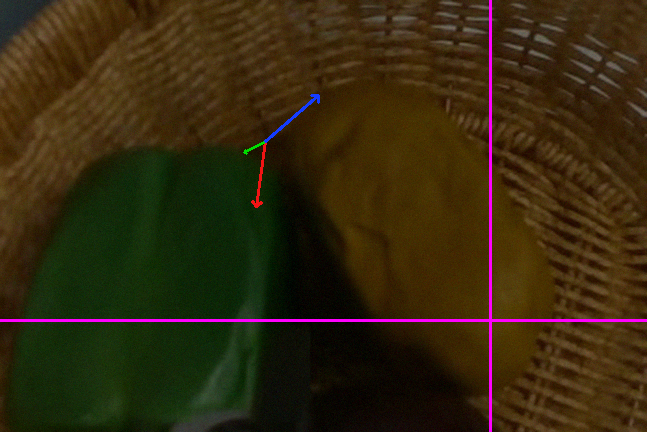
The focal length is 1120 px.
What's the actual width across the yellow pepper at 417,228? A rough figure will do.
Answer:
5 cm
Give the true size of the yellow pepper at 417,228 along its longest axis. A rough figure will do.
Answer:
9 cm
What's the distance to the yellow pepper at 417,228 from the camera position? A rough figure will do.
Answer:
29 cm
